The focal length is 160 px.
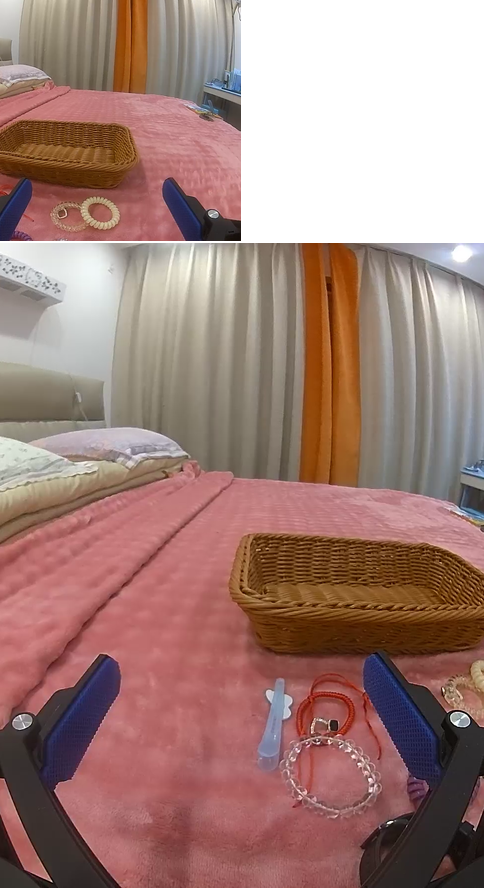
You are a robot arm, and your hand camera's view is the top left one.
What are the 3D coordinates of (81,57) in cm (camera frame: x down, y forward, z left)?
(-81.8, 192.5, 47.7)

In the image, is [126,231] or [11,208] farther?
[126,231]

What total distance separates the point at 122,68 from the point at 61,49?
836mm

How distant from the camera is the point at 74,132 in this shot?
0.373 metres

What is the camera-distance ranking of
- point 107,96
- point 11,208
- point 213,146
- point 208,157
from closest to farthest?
point 11,208 → point 208,157 → point 213,146 → point 107,96

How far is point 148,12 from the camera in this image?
1824mm

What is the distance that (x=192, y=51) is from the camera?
192.1 cm

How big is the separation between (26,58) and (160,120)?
7.030ft

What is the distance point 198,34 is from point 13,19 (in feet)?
8.304

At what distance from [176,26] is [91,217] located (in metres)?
2.313

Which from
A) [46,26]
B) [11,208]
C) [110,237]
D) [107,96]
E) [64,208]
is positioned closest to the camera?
[11,208]

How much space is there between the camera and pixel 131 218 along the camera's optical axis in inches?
7.50

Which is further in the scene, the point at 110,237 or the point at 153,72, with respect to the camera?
the point at 153,72

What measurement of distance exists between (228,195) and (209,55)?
225.3 cm

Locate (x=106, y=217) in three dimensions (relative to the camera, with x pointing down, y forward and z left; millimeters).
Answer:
(130, 188, 16)

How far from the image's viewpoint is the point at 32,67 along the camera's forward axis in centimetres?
121.5

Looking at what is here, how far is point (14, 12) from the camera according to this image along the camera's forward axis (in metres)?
1.499

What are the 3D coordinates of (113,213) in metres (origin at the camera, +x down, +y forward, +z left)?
(0.125, 0.193, 0.006)

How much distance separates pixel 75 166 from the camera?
20.6 centimetres

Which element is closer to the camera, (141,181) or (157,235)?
(157,235)

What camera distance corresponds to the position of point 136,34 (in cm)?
186.4

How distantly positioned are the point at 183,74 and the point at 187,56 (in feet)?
0.873

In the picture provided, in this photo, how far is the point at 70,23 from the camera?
1.793 metres
